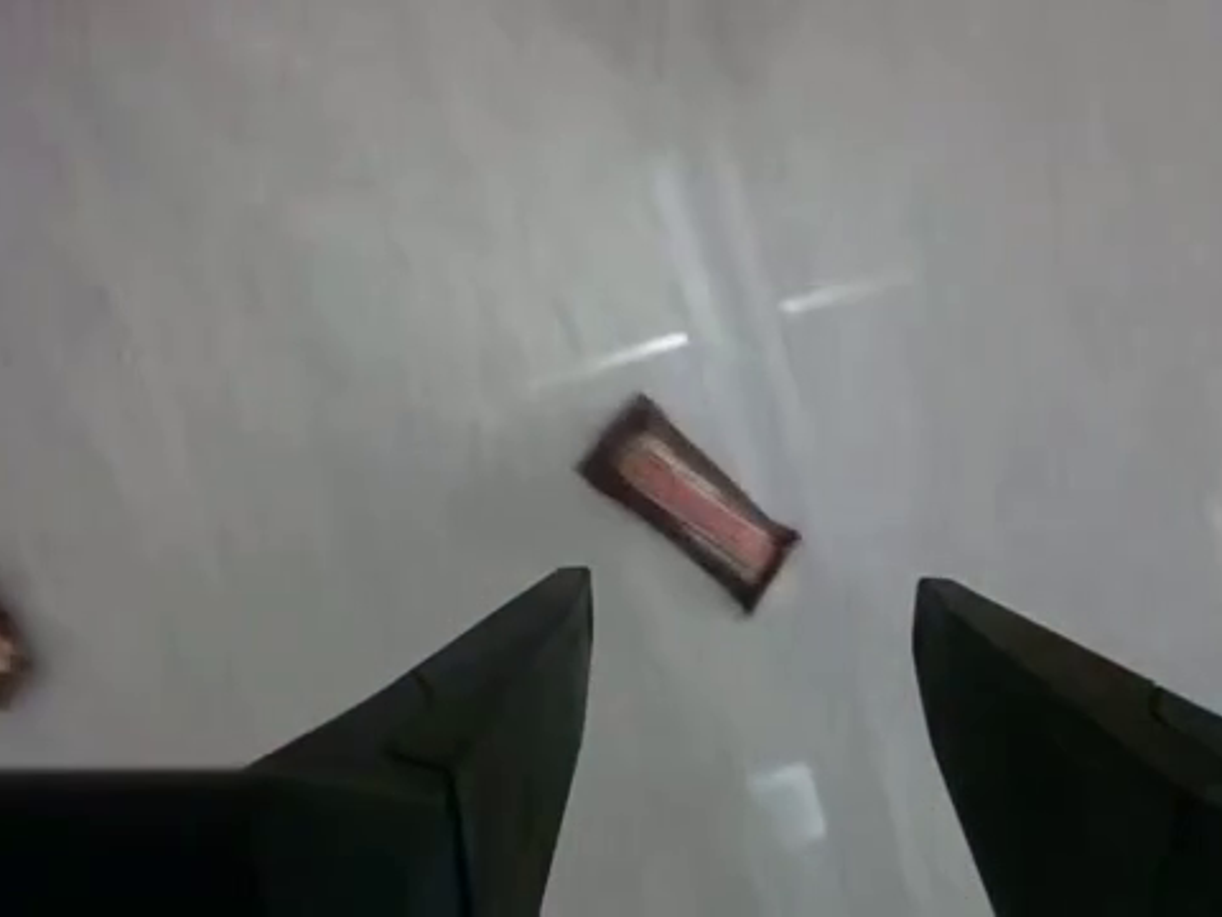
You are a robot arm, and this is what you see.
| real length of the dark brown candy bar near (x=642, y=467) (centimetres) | 8.4 |
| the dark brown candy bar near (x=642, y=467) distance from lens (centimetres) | 30.6 |
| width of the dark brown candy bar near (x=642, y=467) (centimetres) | 3.1 |
